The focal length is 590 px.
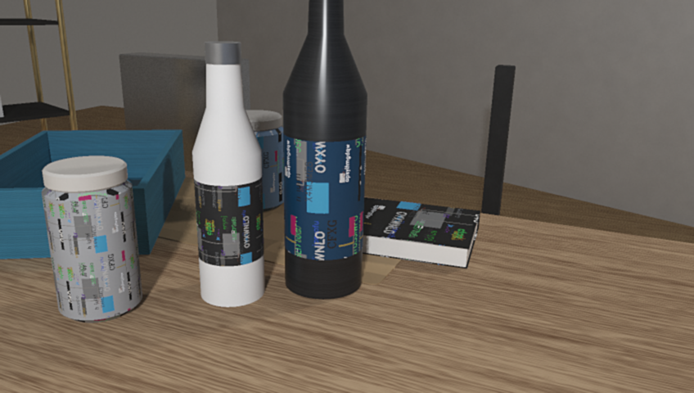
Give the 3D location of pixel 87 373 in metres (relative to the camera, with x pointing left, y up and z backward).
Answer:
(0.191, -0.131, -0.436)

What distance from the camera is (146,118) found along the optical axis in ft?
7.49

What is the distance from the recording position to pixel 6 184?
729 millimetres

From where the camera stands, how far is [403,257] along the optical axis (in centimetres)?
64.2

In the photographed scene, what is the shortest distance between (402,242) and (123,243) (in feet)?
0.93

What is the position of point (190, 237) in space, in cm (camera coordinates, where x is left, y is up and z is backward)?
(18.3, -4.7, -69.0)

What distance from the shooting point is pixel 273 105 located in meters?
5.50

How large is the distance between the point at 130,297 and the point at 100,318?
0.03 m

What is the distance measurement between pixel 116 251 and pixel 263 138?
290mm

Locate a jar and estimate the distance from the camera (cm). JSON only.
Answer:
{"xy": [92, 237], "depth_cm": 47.7}

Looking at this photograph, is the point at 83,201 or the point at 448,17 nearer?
the point at 83,201

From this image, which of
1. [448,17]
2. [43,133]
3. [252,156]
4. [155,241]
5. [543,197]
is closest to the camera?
[252,156]

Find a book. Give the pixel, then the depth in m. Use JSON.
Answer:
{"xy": [419, 232], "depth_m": 0.657}

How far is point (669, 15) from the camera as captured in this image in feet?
10.21

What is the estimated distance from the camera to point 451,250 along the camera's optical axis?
62.3 centimetres

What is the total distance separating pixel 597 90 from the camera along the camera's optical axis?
344.8cm

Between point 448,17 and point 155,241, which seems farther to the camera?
point 448,17

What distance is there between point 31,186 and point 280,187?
1.123 feet
